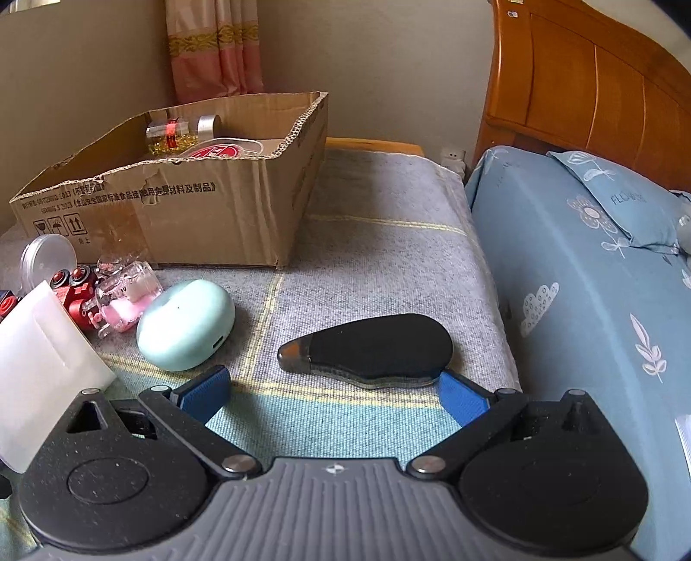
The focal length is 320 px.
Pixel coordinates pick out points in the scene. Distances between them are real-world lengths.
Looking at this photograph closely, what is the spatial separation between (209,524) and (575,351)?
509mm

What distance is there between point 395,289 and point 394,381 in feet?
0.220

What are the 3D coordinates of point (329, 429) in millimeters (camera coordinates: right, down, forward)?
(-2, 59, 134)

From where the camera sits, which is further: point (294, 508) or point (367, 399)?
point (367, 399)

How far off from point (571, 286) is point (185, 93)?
3.147 feet

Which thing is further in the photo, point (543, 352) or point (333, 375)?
point (543, 352)

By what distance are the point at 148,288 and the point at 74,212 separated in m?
0.093

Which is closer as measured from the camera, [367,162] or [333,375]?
[333,375]

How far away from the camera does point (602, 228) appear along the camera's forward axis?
0.492m

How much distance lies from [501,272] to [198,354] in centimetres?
68.6

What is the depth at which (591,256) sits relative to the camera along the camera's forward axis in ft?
1.389

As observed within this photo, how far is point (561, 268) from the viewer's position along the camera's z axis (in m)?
0.441

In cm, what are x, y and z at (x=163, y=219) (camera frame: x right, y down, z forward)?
(-10.5, -4.7, 17.3)

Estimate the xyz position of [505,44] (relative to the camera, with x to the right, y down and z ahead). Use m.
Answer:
(0.474, -0.698, 0.587)

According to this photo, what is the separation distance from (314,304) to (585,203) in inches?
29.63

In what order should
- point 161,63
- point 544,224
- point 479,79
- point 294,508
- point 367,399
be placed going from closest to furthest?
point 294,508 < point 367,399 < point 544,224 < point 161,63 < point 479,79

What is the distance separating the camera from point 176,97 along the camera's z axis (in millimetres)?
668

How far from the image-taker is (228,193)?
16.1 cm

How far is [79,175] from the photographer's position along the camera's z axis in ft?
0.780

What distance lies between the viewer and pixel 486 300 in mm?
191

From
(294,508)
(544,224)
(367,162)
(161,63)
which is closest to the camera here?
(294,508)

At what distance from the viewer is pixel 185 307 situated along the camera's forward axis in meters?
0.154

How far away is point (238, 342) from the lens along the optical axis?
166 mm
